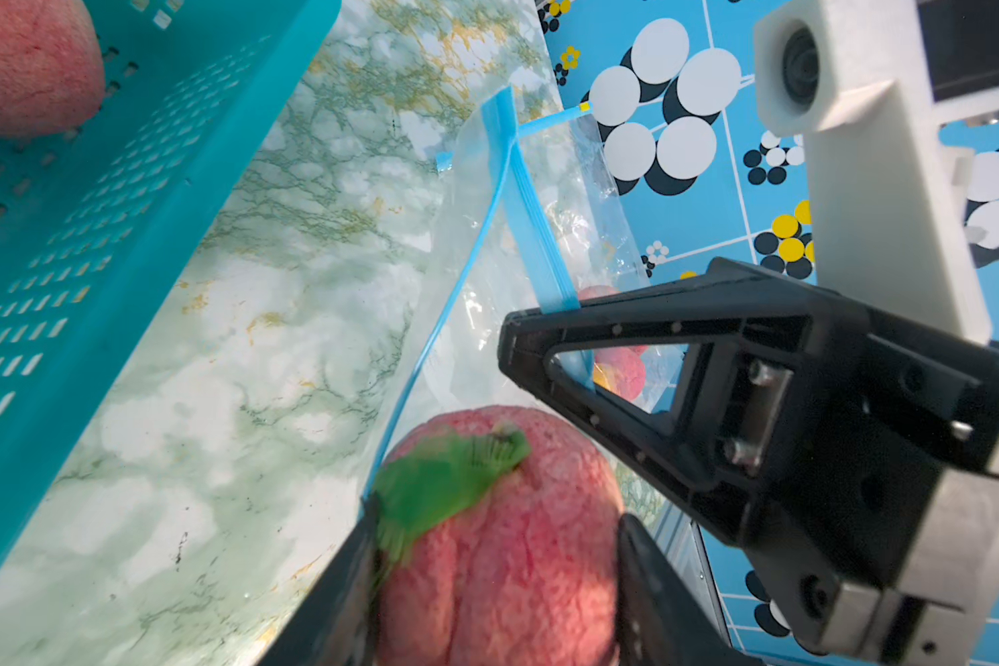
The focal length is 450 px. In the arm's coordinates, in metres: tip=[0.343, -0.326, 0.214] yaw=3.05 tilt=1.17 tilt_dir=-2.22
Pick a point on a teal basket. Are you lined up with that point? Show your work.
Teal basket: pixel (12, 252)
Where the gripper would land if lowered straight down: (491, 538)
Offset right in the image: about -0.080 m
Offset up in the image: about 0.096 m
Image right, in the arm's axes = (cos(yaw), sin(yaw)) = (cos(3.05), sin(3.05)) = (-0.996, 0.091)
Image up, in the arm's axes = (-sin(yaw), cos(yaw)) = (-0.091, -0.996)
Move = offset right * image right + offset up * image up = -0.080 * (-0.996, 0.091) + 0.096 * (-0.091, -0.996) = (0.071, -0.103) m
Goal = tip + move = (0.343, -0.326) + (0.071, -0.103) = (0.414, -0.429) m
Distance to move = sqrt(0.071^2 + (-0.103)^2) = 0.125 m
Lined up (within 0.02 m)? 0.125 >= 0.02, so no
